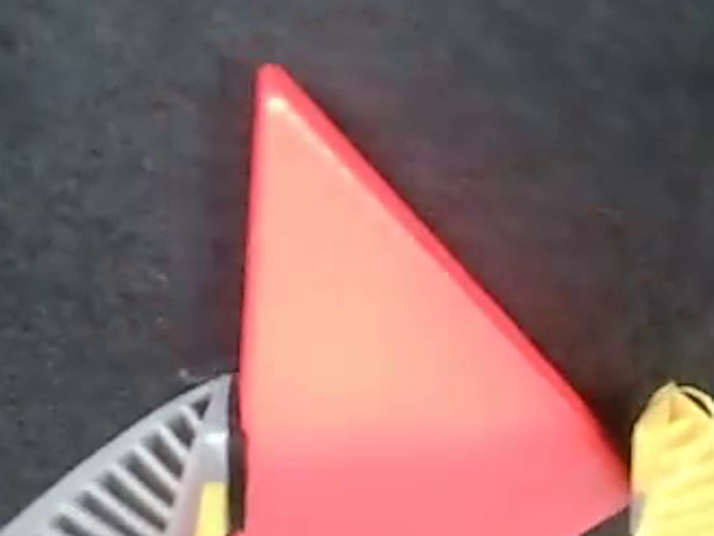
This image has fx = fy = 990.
From the camera, how far is the red triangle at (366, 447)?
A: 0.114 meters
B: 0.236 meters
Answer: A
How far from the camera would you say the spot at (255, 295) is?
A: 0.108 meters
B: 0.059 meters
C: 0.194 meters
Answer: A
Is the spot at (325, 29) in excess of 0.2 meters from the lens?
A: Yes
B: No
Answer: B
